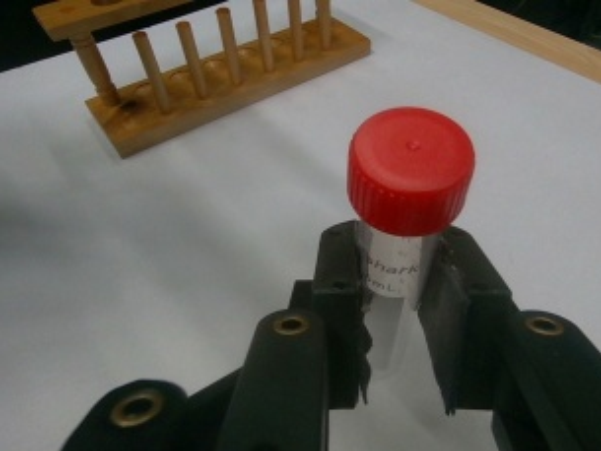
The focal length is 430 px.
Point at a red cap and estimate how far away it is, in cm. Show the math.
Pixel: (410, 154)
Edge pixels: (410, 109), (410, 235)
Apparent size = 235 - 109 = 126 px
Actual size: about 1.9 cm
Depth = focal length * actual size / apparent size = 430 * 1.9 / 126 = 6.5 cm
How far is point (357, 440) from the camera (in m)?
0.192
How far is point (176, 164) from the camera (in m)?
0.310
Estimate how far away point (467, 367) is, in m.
0.078
